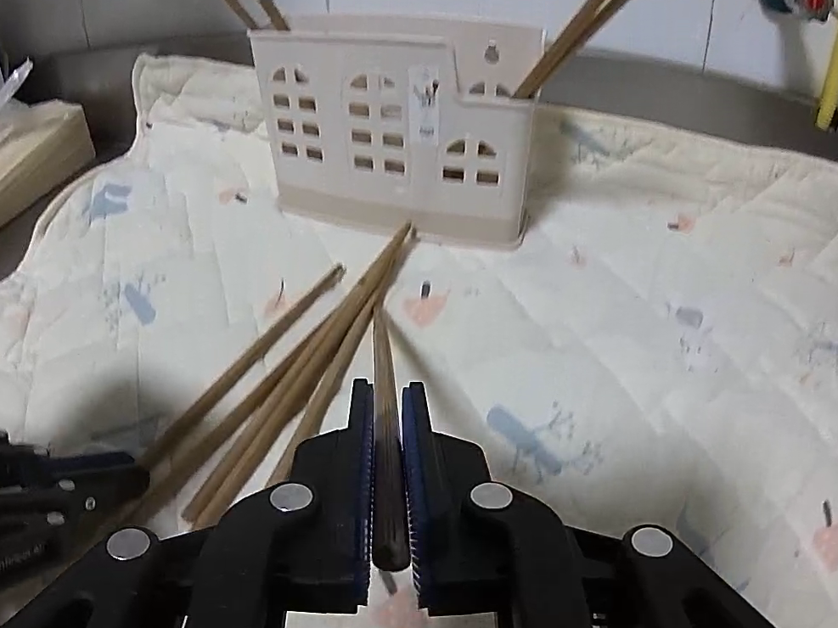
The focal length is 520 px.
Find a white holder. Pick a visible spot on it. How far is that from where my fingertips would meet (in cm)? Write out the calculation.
Where the fingertips would meet: at (385, 409), depth ≈ 12.9 cm
White holder: at (393, 119), depth ≈ 31.8 cm
Forward = object depth − fingertip depth = 31.8 − 12.9 = 18.9 cm
Right of the fingertips ≈ 0.7 cm
Down from the fingertips ≈ -12.8 cm
Total distance = √(forward² + right² + down²) = √(18.9² + 0.7² + (-12.8)²) = 22.8 cm
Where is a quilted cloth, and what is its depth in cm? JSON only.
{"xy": [662, 361], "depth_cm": 26.3}
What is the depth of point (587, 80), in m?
0.372
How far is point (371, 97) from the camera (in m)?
0.313
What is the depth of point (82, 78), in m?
0.525
